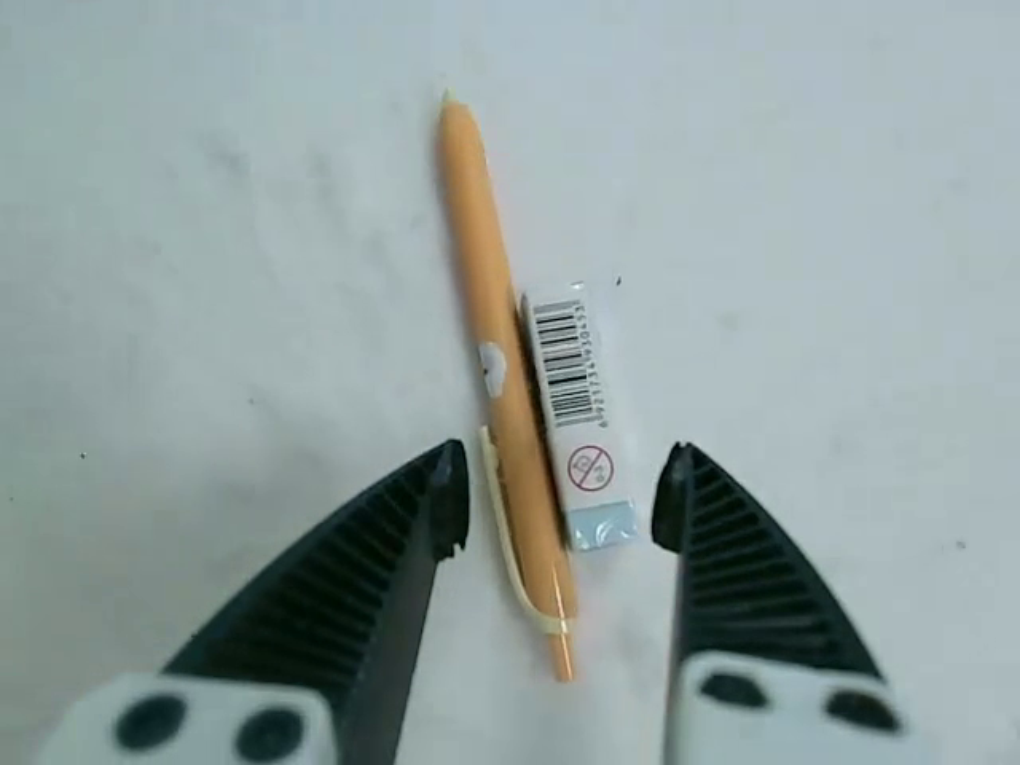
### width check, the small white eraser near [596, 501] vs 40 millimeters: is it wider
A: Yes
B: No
B

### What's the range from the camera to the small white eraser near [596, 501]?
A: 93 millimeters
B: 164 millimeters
B

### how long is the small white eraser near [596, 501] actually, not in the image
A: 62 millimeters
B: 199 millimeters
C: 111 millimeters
A

